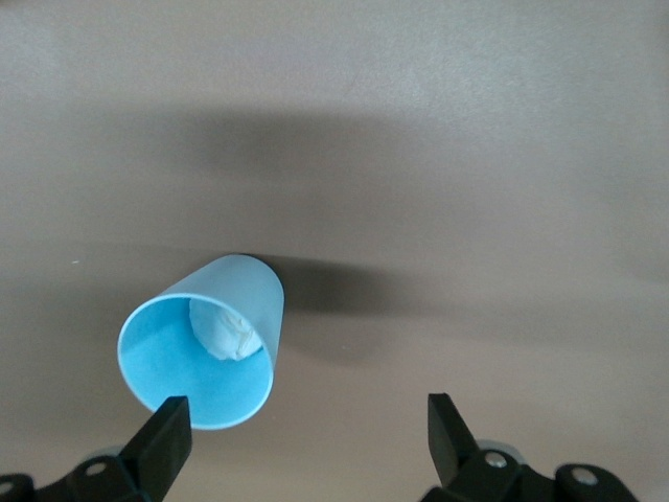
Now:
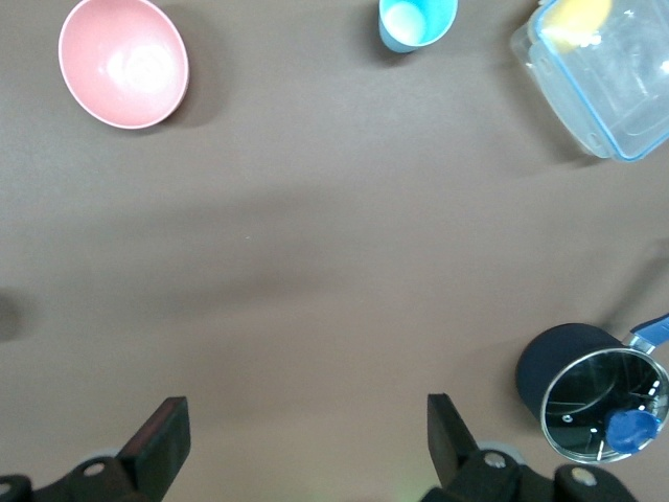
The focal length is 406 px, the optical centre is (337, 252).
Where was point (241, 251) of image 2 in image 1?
[58, 283]
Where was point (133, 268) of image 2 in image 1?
out of view
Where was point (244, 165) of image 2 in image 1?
[67, 120]
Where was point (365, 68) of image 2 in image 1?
out of view
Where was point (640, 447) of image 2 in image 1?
out of view
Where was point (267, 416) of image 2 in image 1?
out of view
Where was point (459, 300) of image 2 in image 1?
hidden
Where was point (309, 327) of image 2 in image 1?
hidden
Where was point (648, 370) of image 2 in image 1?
out of view
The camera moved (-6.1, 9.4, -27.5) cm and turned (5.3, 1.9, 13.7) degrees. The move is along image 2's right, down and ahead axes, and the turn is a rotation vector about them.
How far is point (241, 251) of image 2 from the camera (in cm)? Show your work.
Same point in image 1: (58, 283)
Lens distortion: small
Corrected for the turn = (58, 283) rotated by (-5.3, -1.9, -13.7) degrees = (53, 392)
Disparity in x = 53 - 241 = -188 px
Pixels from centre = 53 - 337 = -284 px
Depth = (focal length * move right - pixels from centre * move ahead) / disparity = (406 * (-6.1) - (-284) * (-27.5)) / (-188) = (-2476.6 - 7810) / (-188) = -10286.6 / (-188) = 54.7 cm
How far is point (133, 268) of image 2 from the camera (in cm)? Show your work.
Same point in image 1: out of view, so can't triangulate
Estimated depth ~ 54.2 cm
